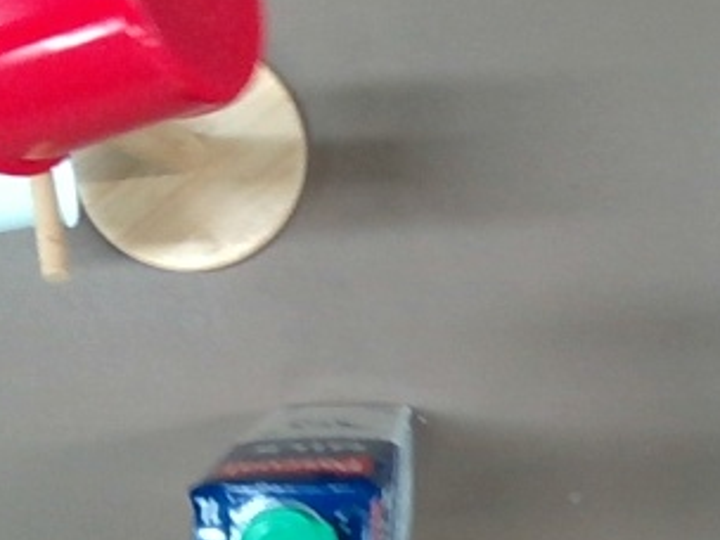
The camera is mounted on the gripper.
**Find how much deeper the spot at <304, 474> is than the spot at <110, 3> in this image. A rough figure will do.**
Approximately 5 inches.

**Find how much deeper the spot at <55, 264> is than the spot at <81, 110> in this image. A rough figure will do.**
Approximately 2 inches.

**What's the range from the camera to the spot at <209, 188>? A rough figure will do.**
20 inches, roughly.

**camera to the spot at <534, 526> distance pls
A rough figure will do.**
Maybe 20 inches.

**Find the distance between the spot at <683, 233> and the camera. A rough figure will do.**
Estimated at 19 inches.

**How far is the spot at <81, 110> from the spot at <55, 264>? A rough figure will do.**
I get 3 inches.

